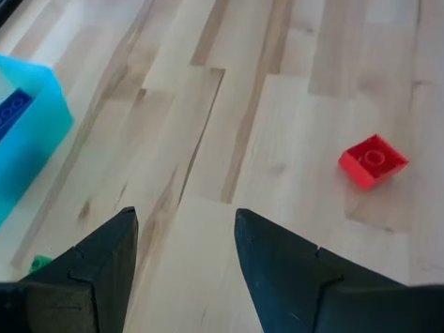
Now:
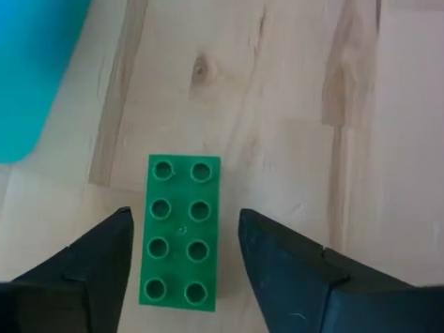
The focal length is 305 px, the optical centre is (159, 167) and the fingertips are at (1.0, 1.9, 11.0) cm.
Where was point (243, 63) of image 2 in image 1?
[107, 211]
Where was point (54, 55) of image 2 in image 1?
[11, 194]
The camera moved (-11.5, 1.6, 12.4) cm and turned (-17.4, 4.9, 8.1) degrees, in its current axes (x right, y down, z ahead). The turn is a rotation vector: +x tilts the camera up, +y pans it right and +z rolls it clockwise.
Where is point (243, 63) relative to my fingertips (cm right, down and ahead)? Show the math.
In image 1: (107, 211)
Lens distortion: small
With the camera's turn undone = (107, 211) rotated by (17.4, -4.9, -8.1) degrees = (80, 127)
Disparity in x = 80 − 243 = -163 px
Pixels from centre = 80 − 159 = -79 px
Depth = (focal length × move right − pixels from centre × move ahead) / disparity = (305 × (-11.5) − (-79) × 12.4) / (-163) = (-3507.5 − (-979.6)) / (-163) = -2527.9 / (-163) = 15.5 cm
Right of the camera = (x − centre x) × depth / focal length = (243 − 159) × 15.5 / 305 = 4.3 cm
Down from the camera = (y − centre y) × depth / focal length = (63 − 167) × 15.5 / 305 = -5.3 cm
From the fingertips = (right, down, depth) − fingertips = (4.3, -5.3, 15.5) − (1.0, 1.9, 11.0) = (3.3, -7.2, 4.5) cm
Is that point where the fingertips would close? no
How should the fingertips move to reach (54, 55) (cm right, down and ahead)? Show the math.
In image 1: (11, 194)
Lens distortion: small
With the camera's turn undone = (11, 194) rotated by (17.4, -4.9, -8.1) degrees = (-25, 124)
Disparity in x = -25 − 54 = -79 px
Pixels from centre = -25 − 159 = -184 px
Depth = (focal length × move right − pixels from centre × move ahead) / disparity = (305 × (-11.5) − (-184) × 12.4) / (-79) = (-3507.5 − (-2281.6)) / (-79) = -1225.9 / (-79) = 15.5 cm
Right of the camera = (x − centre x) × depth / focal length = (54 − 159) × 15.5 / 305 = -5.3 cm
Down from the camera = (y − centre y) × depth / focal length = (55 − 167) × 15.5 / 305 = -5.7 cm
From the fingertips = (right, down, depth) − fingertips = (-5.3, -5.7, 15.5) − (1.0, 1.9, 11.0) = (-6.3, -7.6, 4.5) cm
Is that point where the fingertips would close? no
